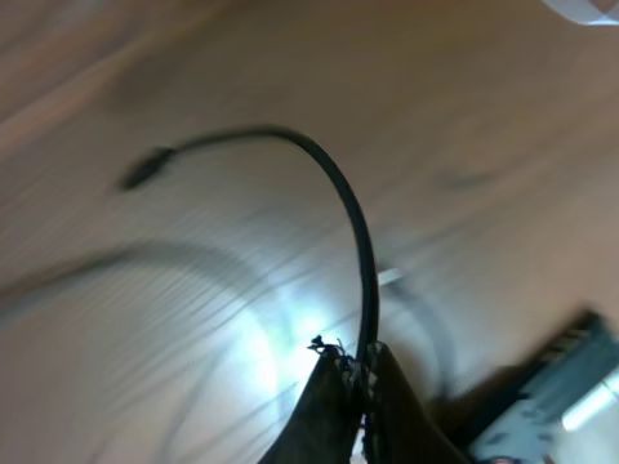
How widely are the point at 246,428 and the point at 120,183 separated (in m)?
0.208

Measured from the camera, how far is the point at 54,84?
0.266 m

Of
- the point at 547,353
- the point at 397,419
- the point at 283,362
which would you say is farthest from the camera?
the point at 547,353

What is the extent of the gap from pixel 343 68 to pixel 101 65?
153 mm

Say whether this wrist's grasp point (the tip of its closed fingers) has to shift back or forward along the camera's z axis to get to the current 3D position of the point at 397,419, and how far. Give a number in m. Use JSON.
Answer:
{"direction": "back", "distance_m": 0.031}

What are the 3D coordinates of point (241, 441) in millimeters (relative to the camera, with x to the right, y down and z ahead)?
(-53, 167, 339)

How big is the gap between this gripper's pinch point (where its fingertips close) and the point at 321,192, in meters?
0.220

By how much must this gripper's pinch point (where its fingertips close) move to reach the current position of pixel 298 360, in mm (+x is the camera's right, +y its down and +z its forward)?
(-16, 66, 237)

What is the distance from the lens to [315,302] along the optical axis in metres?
0.322

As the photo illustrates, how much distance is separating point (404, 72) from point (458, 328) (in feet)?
0.697

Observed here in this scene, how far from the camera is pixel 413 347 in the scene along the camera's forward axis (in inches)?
13.60

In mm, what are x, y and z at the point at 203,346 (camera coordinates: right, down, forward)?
(-77, 84, 316)

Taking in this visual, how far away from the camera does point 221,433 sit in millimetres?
334

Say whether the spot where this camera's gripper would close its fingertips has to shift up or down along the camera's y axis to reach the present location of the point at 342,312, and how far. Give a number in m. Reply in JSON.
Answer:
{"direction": "down", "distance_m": 0.029}

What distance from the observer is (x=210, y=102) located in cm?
28.1

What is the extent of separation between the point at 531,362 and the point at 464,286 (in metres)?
0.111

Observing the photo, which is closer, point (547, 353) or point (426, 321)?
point (426, 321)

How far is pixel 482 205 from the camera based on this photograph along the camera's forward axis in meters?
0.327

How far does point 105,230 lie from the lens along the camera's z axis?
0.288 meters

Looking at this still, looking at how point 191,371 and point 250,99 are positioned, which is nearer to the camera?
point 250,99

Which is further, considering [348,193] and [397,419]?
[348,193]

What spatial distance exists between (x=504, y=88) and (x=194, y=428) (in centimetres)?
35.5

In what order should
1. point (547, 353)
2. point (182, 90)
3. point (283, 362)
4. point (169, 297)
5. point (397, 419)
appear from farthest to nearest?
point (547, 353) → point (283, 362) → point (169, 297) → point (182, 90) → point (397, 419)

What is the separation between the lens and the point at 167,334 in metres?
0.310

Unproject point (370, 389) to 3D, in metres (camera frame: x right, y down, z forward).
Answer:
(0.011, 0.029, 0.075)

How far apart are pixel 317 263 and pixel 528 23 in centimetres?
24.2

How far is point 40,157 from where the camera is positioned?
274 mm
